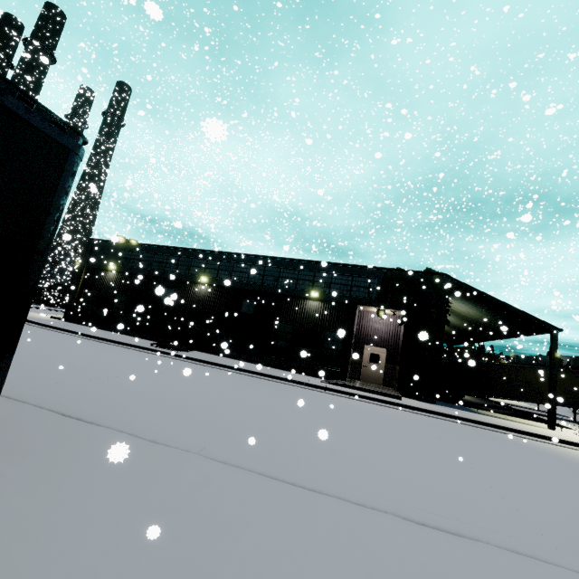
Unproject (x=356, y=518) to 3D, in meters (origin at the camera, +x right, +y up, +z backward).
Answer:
(0.84, -2.86, -3.61)

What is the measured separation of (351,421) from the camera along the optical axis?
9938 mm

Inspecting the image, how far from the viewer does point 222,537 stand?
9.34 ft

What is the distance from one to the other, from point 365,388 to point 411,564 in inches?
549

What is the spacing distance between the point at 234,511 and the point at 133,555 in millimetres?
1132

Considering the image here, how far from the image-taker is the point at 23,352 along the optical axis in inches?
434

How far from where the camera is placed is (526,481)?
279 inches

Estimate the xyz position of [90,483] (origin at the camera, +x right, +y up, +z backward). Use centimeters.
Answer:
(-227, -220, -329)

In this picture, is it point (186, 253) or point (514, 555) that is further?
point (186, 253)

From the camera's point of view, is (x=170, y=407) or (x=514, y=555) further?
(x=170, y=407)

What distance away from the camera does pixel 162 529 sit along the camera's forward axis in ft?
9.17

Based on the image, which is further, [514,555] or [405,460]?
[405,460]

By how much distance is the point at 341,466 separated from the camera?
5.88 metres

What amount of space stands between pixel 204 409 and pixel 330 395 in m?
8.08

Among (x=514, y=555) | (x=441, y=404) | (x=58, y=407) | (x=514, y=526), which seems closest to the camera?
(x=514, y=555)

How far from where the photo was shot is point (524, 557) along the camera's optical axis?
346 cm

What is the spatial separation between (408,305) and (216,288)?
13.9 meters

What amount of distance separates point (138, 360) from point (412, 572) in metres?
14.2

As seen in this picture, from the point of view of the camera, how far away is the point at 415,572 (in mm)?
2871

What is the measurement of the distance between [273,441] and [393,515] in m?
3.28

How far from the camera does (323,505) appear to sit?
377cm

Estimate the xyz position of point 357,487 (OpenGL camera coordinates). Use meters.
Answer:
(1.20, -3.47, -5.08)

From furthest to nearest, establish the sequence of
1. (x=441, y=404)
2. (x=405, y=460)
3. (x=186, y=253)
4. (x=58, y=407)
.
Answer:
(x=186, y=253) > (x=441, y=404) > (x=405, y=460) > (x=58, y=407)
